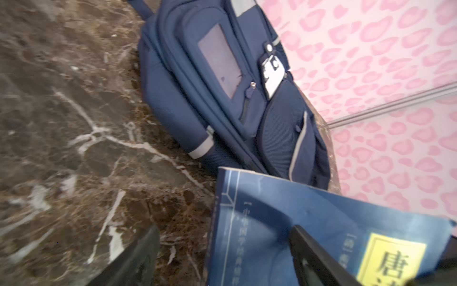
- If paper is unrolled rightward across the image from beyond both, which of the book located at column 388, row 244 or the zipper located at column 250, row 91 vanishes under it second?
- The book.
- Sorting the image centre and the book located at column 388, row 244 by x ascending, which comes first, the object or the centre?
- The centre.
- If a point cloud filter discards everything nearer than a cutoff distance, which of the book located at column 388, row 244 or the zipper located at column 250, row 91 could survive while the other is cut?
- The zipper.
- With two side-by-side cameras at this spot, which would have the smaller pixel offset between views: the zipper located at column 250, row 91 or the book located at column 388, row 244?
- The zipper.
